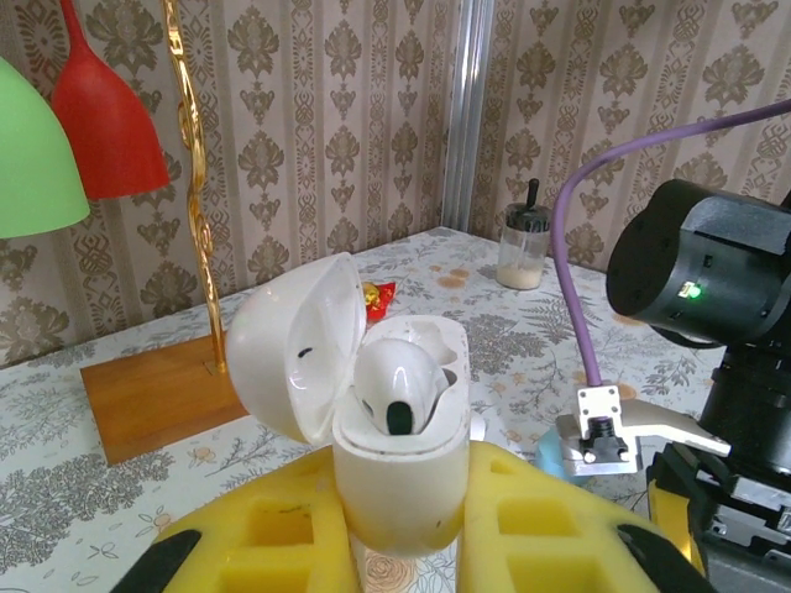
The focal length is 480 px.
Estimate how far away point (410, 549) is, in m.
0.069
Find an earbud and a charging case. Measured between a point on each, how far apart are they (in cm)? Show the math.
Earbud: pixel (399, 382), depth ≈ 6.6 cm
Charging case: pixel (294, 339), depth ≈ 6.8 cm
Gap in the image plane ≈ 1.6 cm
Depth gap = 6.8 − 6.6 = 0.2 cm
Total distance = √(gap in the image plane² + depth gap²) = √(1.6² + 0.2²) = 1.6 cm
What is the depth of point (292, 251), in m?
0.695
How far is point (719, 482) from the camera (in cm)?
22.7
